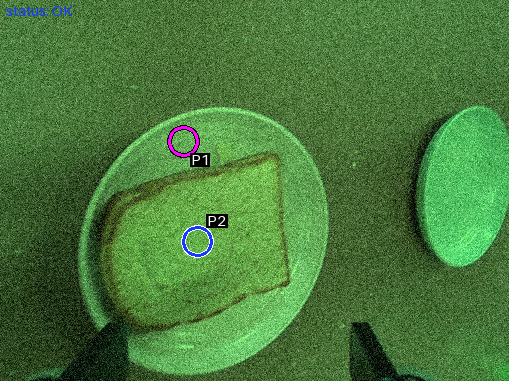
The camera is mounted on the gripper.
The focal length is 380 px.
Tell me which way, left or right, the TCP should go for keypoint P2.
left
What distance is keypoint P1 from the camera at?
around 10.6 inches
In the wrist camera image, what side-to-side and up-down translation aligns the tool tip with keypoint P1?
1.9 inches to the left, 3.4 inches up
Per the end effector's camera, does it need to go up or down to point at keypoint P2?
up
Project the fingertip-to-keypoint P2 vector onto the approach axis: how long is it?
around 4.3 inches
